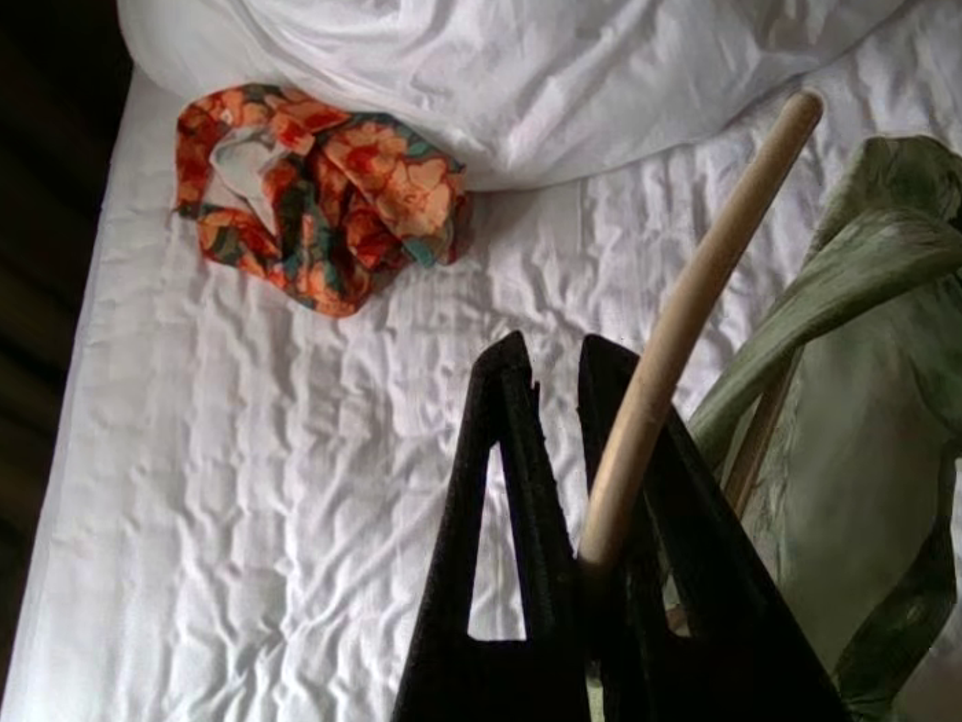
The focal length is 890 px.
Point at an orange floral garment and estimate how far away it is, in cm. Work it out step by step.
Pixel: (363, 190)
Edges: (288, 295), (339, 111)
Apparent size = √((339 - 288)² + (295 - 111)²) = 191 px
Actual size ≈ 22.4 cm
Distance = focal length · actual size / apparent size = 890 · 22.4 / 191 = 104.4 cm
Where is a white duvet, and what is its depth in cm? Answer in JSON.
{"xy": [260, 417], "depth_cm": 101.9}
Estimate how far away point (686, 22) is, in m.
0.887
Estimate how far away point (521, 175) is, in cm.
100.1
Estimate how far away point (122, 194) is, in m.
1.247
